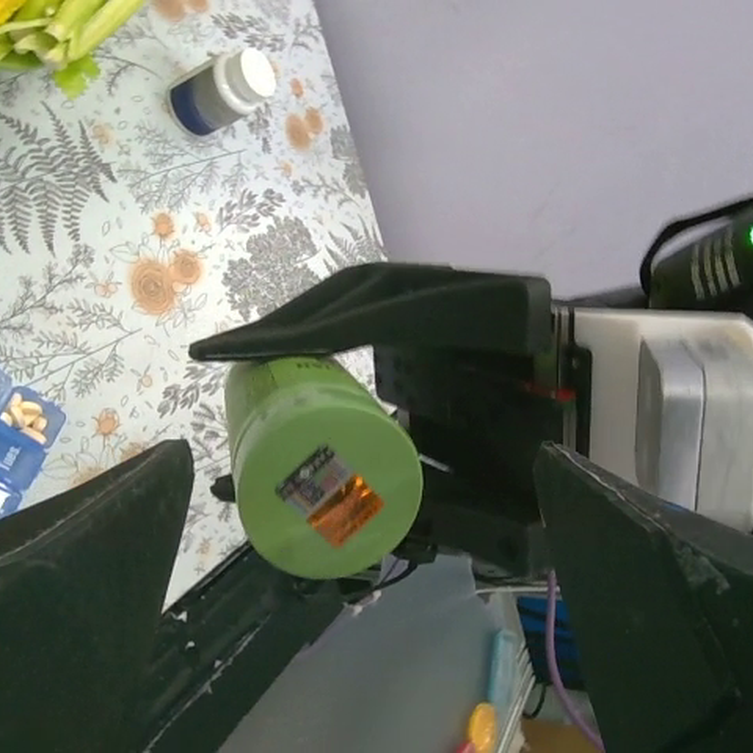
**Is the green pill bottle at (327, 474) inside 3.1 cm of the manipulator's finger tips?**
Yep.

